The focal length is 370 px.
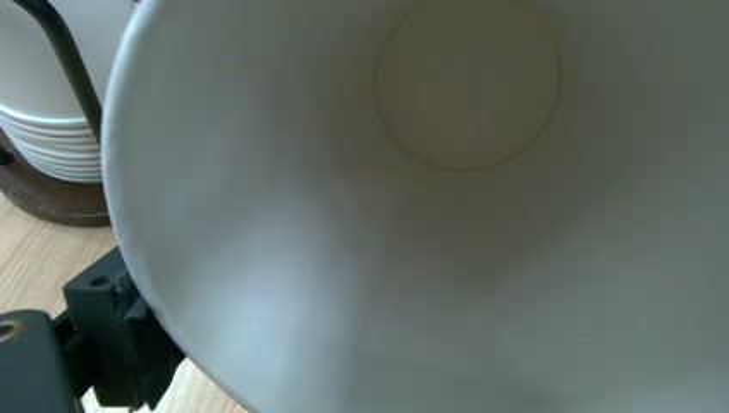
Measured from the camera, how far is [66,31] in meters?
0.119

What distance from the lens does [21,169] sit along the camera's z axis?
19.1 cm

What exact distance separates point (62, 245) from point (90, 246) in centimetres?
1.2

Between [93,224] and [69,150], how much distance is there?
0.133ft

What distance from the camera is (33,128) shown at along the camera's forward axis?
0.534ft

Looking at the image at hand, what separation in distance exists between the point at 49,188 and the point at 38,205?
0.033 feet

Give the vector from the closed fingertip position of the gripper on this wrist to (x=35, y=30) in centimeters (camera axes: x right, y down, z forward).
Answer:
(-12.7, -7.0, 1.9)

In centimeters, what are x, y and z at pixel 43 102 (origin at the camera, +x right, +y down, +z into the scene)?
(-13.4, -4.3, 15.4)

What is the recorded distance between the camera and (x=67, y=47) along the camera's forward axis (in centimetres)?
12.1

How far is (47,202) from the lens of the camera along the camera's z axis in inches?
7.35

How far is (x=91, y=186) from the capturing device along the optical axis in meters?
0.195

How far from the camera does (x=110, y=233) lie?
19.6 centimetres

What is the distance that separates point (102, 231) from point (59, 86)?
3.07 inches

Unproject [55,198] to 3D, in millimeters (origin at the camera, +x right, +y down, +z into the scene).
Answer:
(-157, -4, 188)

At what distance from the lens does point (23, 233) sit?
186 millimetres

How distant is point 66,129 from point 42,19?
0.219ft

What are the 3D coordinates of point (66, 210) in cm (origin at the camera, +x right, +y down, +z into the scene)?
(-15.1, 0.2, 18.7)

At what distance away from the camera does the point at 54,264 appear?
182 mm

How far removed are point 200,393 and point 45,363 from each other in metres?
0.140
